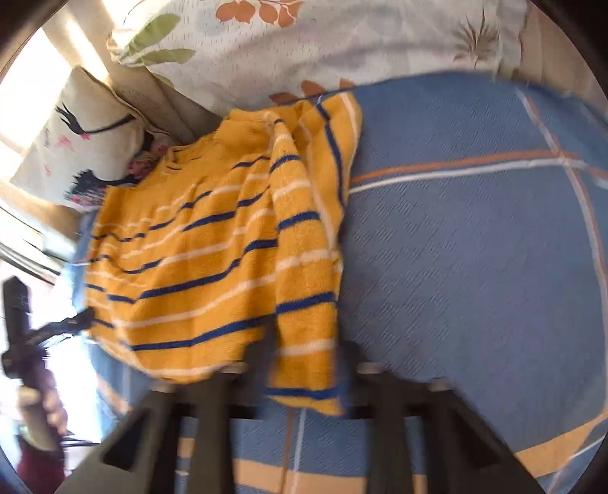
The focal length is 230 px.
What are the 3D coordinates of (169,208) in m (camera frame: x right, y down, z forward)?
(-0.141, -0.057, 0.219)

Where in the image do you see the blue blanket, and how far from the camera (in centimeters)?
(474, 247), 11.8 centimeters

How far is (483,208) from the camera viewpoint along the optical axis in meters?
0.12

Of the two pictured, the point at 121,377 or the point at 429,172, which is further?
the point at 121,377

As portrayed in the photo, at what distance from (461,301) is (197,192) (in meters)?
0.23

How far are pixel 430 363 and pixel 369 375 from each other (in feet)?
0.22

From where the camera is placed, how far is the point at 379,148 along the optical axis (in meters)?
0.17

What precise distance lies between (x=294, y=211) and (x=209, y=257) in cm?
8.2

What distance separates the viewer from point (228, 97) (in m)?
0.24

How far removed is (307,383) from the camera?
101 mm

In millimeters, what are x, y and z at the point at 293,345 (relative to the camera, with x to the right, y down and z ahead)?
(-3, 40, 105)

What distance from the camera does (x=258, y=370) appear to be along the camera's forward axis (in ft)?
0.25

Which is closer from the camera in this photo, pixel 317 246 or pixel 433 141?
pixel 317 246

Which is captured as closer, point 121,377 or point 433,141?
point 433,141

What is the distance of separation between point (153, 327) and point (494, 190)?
28.1 cm

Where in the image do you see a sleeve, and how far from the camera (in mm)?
(307, 304), 107 mm

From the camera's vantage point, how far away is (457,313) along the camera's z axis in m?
0.11

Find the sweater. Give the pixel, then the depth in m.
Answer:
[205,247], 0.166 m

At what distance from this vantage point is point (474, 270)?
0.376 ft

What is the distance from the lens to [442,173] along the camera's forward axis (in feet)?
0.47
